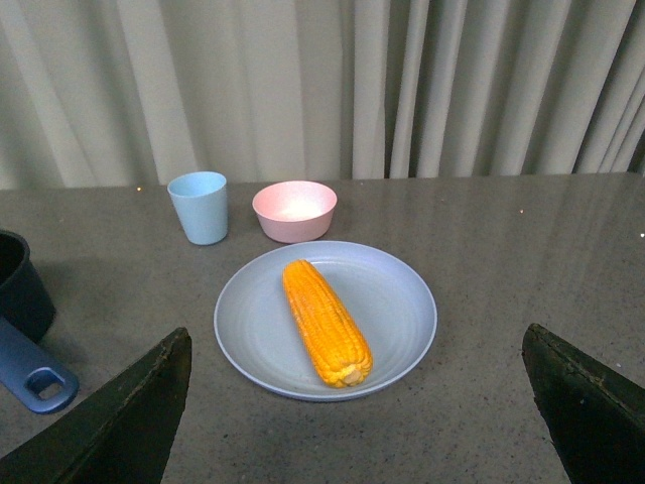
With left and right reversed by mistake, which of the corn or the pot handle would be picked as 'the one on the right'?
A) the pot handle
B) the corn
A
To slide the pot handle away from the corn, which way should I push it, left or right, from the camera's view?
A) right
B) left
B
